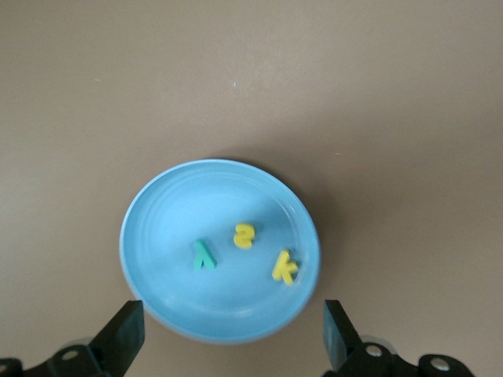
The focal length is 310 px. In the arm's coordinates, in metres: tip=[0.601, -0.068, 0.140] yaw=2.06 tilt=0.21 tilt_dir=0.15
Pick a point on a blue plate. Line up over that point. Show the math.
Blue plate: at (157, 228)
Going straight down, the gripper lands at: (253, 212)
Gap right in the picture ≈ -0.100 m
Gap up in the picture ≈ -0.017 m
Picture right, in the arm's axes = (cos(yaw), sin(yaw)) = (cos(2.06), sin(2.06)) = (-0.470, 0.883)
Picture up, in the arm's axes = (-sin(yaw), cos(yaw)) = (-0.883, -0.470)
Move = gap right × picture right + gap up × picture up = -0.100 × (-0.470, 0.883) + (-0.017) × (-0.883, -0.470) = (0.062, -0.080) m
Goal = tip + move = (0.601, -0.068) + (0.062, -0.080) = (0.663, -0.148) m
Length of the move = √(0.062² + (-0.080)²) = 0.101 m
Lined up before moving (within 0.02 m)? 0.101 ≥ 0.02, so no
